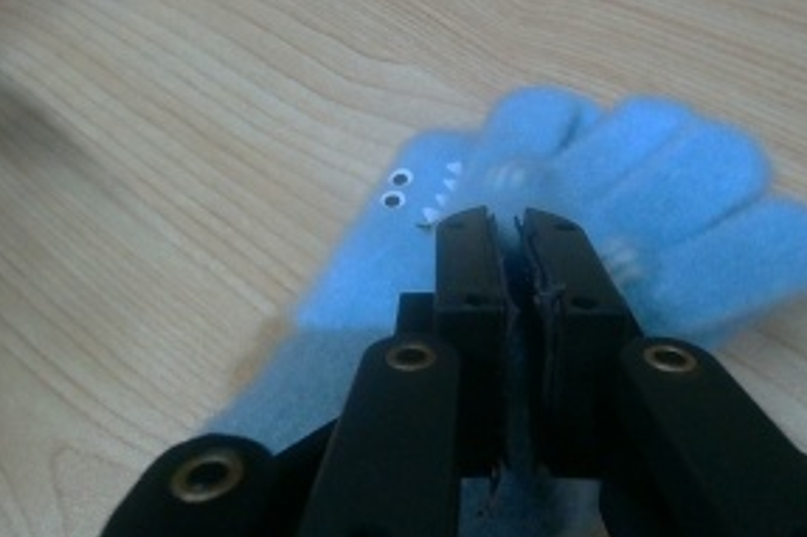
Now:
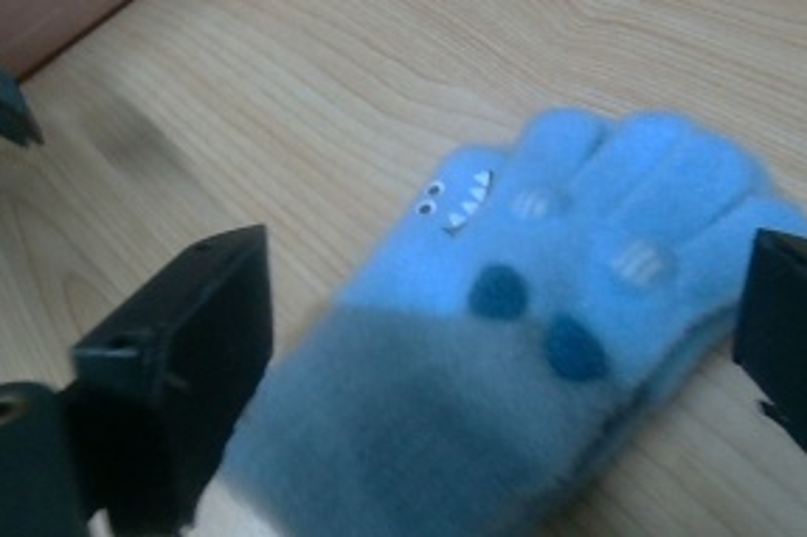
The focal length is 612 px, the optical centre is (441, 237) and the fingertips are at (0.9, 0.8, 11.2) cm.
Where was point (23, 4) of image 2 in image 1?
out of view
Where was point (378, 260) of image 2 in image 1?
[341, 263]
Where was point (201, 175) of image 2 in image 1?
[104, 176]
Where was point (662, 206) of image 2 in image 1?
[655, 201]
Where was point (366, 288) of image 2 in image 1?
[331, 297]
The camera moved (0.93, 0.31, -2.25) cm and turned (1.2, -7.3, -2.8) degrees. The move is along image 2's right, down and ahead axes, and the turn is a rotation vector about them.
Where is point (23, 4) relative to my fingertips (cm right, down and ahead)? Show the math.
Match in image 1: out of view, so can't triangulate
Depth by eye: about 24.1 cm
Right of the camera: about -16.6 cm
Down from the camera: about -9.3 cm
From the fingertips = (right, down, depth) - fingertips = (-16.6, -9.3, 24.1) - (0.9, 0.8, 11.2) = (-17.5, -10.1, 12.9) cm
If I closed now, would that point be between the fingertips? no
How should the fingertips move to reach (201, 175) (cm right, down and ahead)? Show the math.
Match in image 1: (104, 176)
Lens distortion: small
With the camera's turn undone = (104, 176) rotated by (-1.2, 7.3, 2.8) degrees = (203, 179)
Disparity in y = 179 - 175 = 4 px, too small to triangulate
Depth by eye: about 20.5 cm
Right of the camera = (x - centre x) * depth / focal length = (201 - 441) * 20.5 / 612 = -8.0 cm
Down from the camera = (y - centre y) * depth / focal length = (175 - 237) * 20.5 / 612 = -2.1 cm
From the fingertips = (right, down, depth) - fingertips = (-8.0, -2.1, 20.5) - (0.9, 0.8, 11.2) = (-8.9, -2.9, 9.3) cm
If I closed now, would that point be between the fingertips? no
